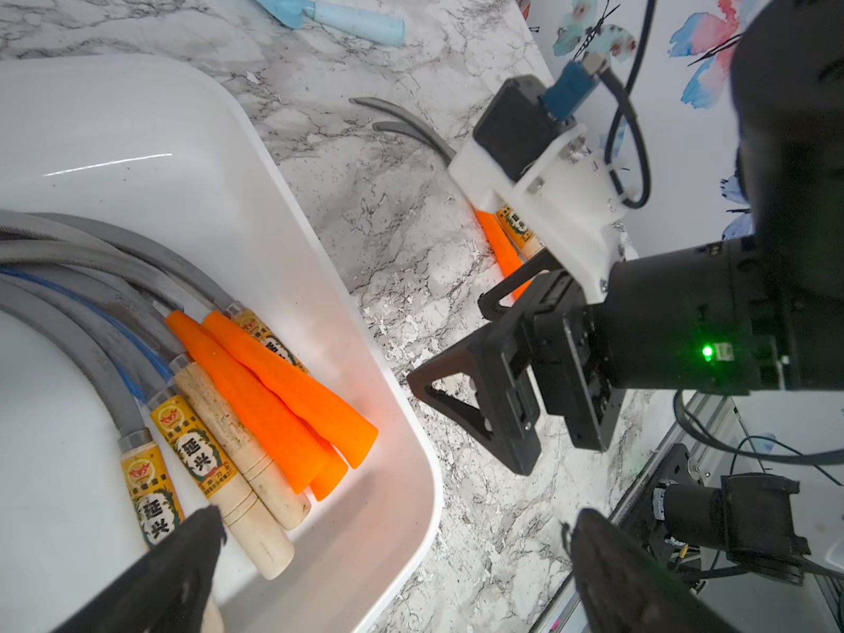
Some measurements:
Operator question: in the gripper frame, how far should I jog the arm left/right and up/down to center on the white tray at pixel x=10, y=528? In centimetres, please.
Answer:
21.3 centimetres to the left; 9.9 centimetres down.
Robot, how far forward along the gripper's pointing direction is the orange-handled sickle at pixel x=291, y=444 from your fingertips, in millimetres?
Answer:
119 millimetres.
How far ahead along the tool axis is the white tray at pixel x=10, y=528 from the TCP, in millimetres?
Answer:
66 millimetres.
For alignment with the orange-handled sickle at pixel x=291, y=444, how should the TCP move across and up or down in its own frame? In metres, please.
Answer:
0.066 metres to the left; 0.093 metres down.
